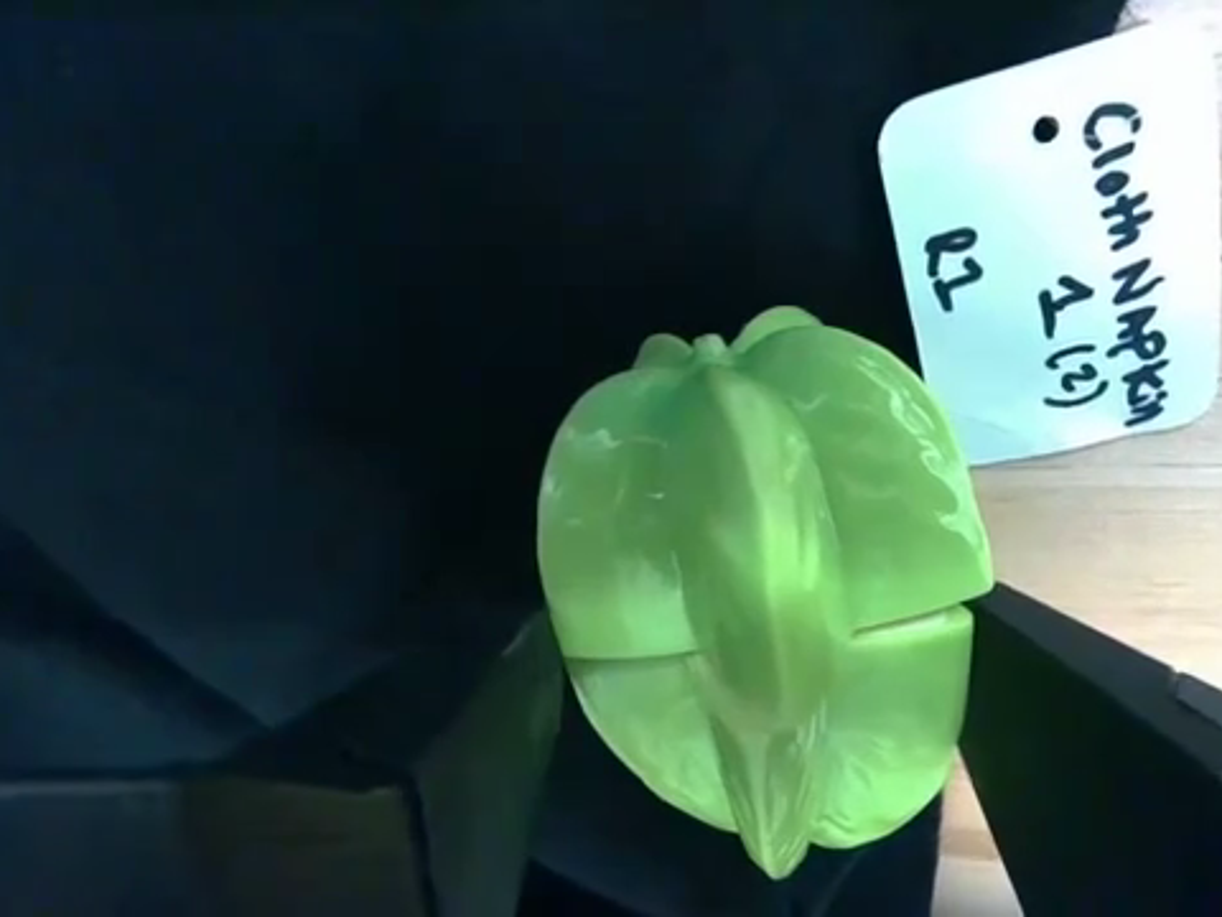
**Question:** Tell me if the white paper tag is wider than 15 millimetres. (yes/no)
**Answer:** Yes

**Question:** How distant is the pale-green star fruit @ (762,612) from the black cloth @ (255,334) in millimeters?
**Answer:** 76

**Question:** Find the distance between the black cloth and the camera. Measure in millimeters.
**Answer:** 108

